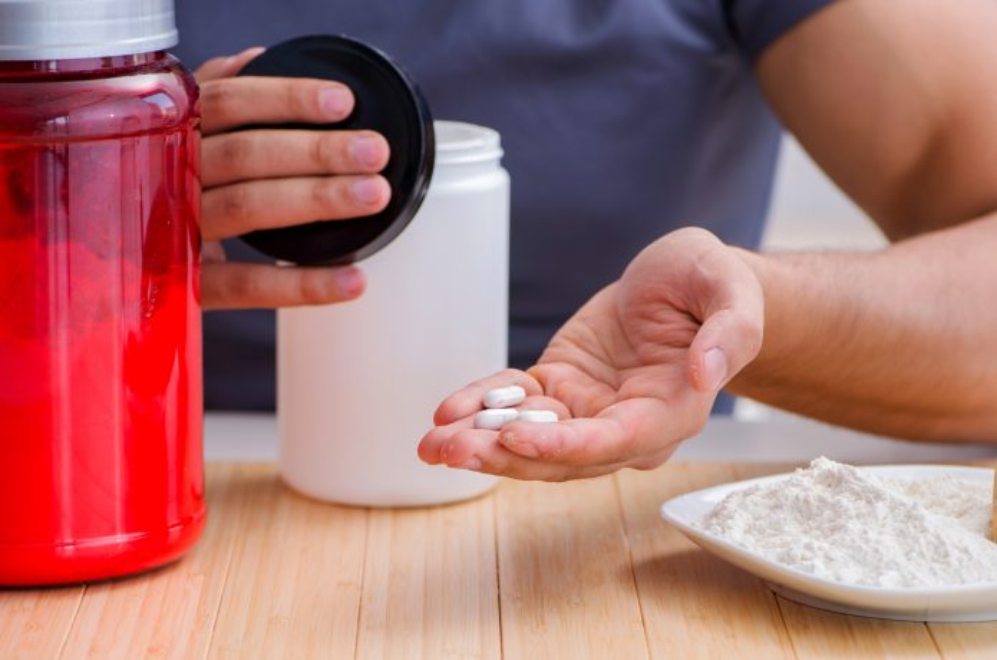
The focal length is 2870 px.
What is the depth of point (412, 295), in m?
1.273
